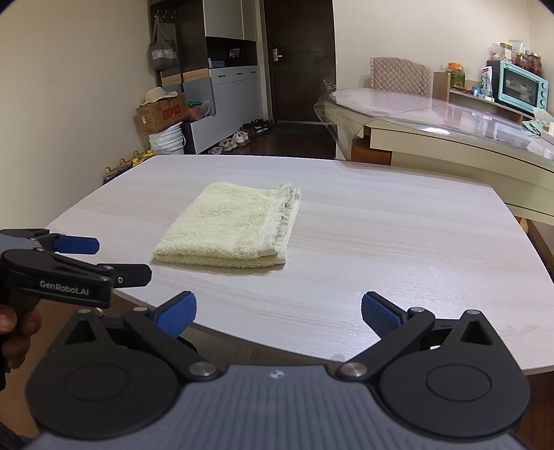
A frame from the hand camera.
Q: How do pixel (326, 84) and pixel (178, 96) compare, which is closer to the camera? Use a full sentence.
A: Of the two, pixel (326, 84) and pixel (178, 96), the one nearest the camera is pixel (178, 96).
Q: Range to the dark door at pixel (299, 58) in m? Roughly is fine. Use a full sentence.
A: The camera depth at the dark door at pixel (299, 58) is 2.8 metres.
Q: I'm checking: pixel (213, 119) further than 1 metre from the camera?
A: Yes
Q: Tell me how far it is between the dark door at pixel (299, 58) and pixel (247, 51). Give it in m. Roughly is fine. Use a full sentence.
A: distance from the dark door at pixel (299, 58) to pixel (247, 51) is roughly 0.7 metres
